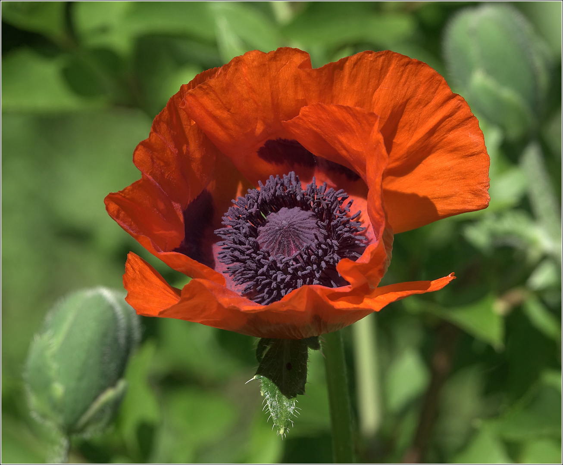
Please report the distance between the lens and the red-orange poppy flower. 303 mm.
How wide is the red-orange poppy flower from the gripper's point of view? 110 mm.
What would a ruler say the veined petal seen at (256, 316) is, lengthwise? 87 mm.
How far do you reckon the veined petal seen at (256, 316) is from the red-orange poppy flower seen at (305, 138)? 64 mm.
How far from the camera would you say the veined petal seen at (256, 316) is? 269 mm.
